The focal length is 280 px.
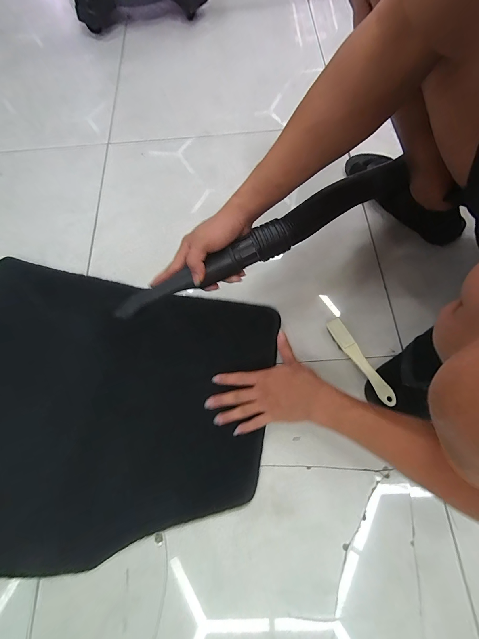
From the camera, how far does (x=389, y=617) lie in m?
0.375

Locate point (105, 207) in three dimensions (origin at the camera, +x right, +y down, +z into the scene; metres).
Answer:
(-0.303, -0.253, 0.629)

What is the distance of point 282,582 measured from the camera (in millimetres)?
389

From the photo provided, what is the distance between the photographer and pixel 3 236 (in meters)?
0.628

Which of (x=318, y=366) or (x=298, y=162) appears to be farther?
(x=318, y=366)

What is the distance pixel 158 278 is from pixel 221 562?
422 millimetres

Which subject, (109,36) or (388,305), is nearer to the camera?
(388,305)

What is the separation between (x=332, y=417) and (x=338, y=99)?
1.216 ft

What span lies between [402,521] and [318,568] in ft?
0.458

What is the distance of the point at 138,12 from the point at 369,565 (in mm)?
1489

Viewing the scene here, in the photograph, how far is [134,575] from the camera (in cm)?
39.7

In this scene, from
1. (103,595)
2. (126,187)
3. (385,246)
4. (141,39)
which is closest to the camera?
(103,595)

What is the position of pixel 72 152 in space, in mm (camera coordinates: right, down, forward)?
(-424, -424, 708)

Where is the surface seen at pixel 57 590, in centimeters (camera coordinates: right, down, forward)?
(-25.1, 37.4, 38.4)

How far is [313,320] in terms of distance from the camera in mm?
530

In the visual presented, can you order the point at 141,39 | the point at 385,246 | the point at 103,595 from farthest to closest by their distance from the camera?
the point at 141,39 → the point at 385,246 → the point at 103,595

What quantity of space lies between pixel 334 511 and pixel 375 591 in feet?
0.332

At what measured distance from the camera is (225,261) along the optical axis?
41.4 cm

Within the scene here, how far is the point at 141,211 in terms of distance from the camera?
2.079 ft

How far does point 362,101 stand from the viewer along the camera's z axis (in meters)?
0.306

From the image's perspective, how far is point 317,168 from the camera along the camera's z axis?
365mm

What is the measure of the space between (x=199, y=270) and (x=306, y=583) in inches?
18.15

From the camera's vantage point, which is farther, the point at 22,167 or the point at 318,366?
the point at 22,167
